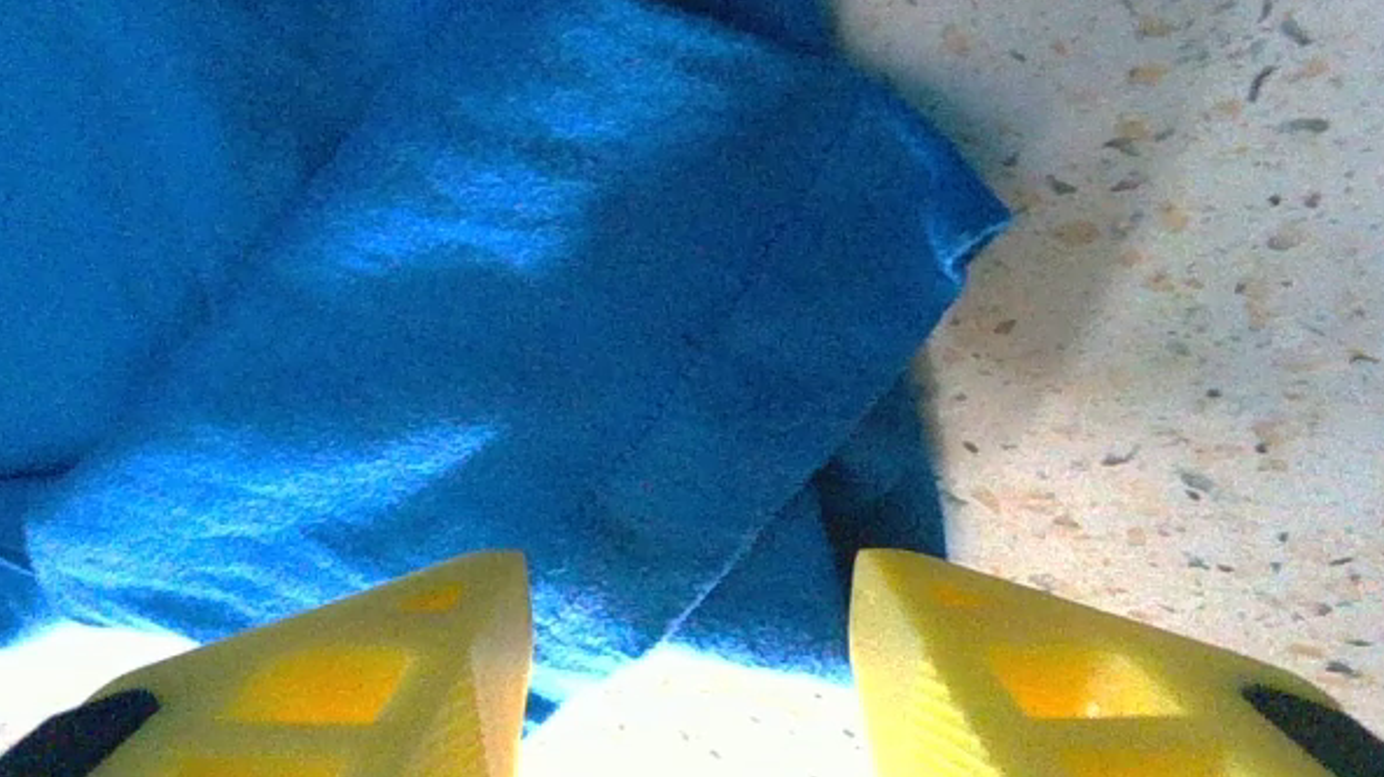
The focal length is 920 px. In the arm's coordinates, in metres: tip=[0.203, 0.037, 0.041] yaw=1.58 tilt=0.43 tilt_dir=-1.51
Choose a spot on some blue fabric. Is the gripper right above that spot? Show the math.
Blue fabric: at (421, 192)
Spot straight below the gripper: (753, 481)
Gap right in the image ≈ -0.040 m
Gap up in the image ≈ 0.032 m
Image right, in the arm's axes = (cos(yaw), sin(yaw)) = (cos(1.58), sin(1.58)) = (-0.009, 1.000)
Image up, in the arm's axes = (-sin(yaw), cos(yaw)) = (-1.000, -0.009)
Move = gap right * image right + gap up * image up = -0.040 * (-0.009, 1.000) + 0.032 * (-1.000, -0.009) = (-0.032, -0.040) m
Target = tip + move = (0.203, 0.037) + (-0.032, -0.040) = (0.171, -0.003) m
Length of the move = sqrt((-0.032)^2 + (-0.040)^2) = 0.051 m
Lined up (within 0.02 m)? 0.051 >= 0.02, so no
